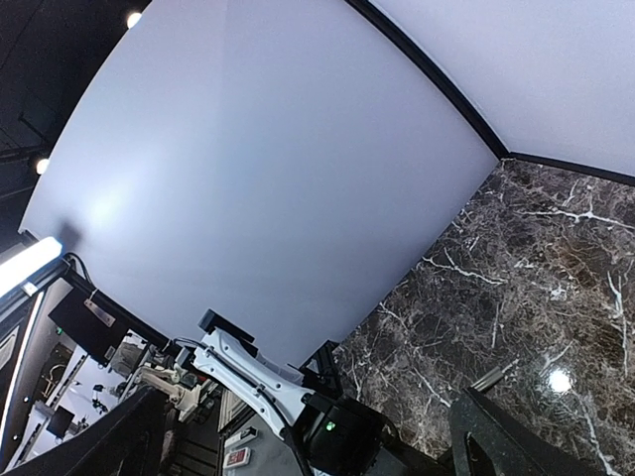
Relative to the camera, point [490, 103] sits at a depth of 26.9 inches.
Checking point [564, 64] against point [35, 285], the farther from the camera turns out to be point [35, 285].
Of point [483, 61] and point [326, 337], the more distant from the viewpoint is point [326, 337].
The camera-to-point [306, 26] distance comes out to 27.4 inches.
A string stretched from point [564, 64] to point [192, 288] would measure 36.8 inches.
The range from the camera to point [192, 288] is 33.3 inches.
